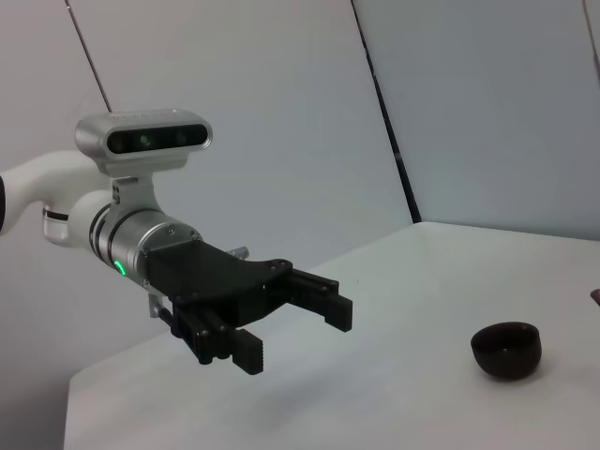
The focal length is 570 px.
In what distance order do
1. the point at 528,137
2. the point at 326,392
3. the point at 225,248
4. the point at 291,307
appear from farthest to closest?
the point at 225,248 > the point at 291,307 > the point at 528,137 > the point at 326,392

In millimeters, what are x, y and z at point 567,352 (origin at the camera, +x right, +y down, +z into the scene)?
(204, 98, 447)

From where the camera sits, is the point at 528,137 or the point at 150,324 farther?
the point at 150,324

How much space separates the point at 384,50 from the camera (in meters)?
0.873

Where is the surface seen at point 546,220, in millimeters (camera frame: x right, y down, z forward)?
(299, -7, 714)

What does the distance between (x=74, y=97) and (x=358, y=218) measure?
46.1cm

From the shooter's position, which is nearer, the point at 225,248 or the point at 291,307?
the point at 291,307

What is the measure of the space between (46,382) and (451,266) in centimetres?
55.8

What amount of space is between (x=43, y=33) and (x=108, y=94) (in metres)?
0.105

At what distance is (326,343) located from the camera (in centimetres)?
60.7

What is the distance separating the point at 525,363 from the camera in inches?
16.53

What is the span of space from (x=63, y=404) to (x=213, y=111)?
456 millimetres

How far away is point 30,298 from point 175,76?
1.175 ft

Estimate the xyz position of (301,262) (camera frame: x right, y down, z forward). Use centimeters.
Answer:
(-0.8, 5.9, 90.7)

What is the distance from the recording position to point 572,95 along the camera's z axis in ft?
1.995

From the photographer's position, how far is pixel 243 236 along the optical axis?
0.865m

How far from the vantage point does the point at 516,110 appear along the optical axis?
2.252 feet

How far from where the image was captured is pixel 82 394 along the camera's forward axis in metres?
0.691

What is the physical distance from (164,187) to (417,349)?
451 mm

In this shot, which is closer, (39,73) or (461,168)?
(39,73)

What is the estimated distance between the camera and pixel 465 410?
41.7cm

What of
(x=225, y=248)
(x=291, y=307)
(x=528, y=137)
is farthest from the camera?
(x=225, y=248)

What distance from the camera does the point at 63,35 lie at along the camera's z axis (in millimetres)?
743
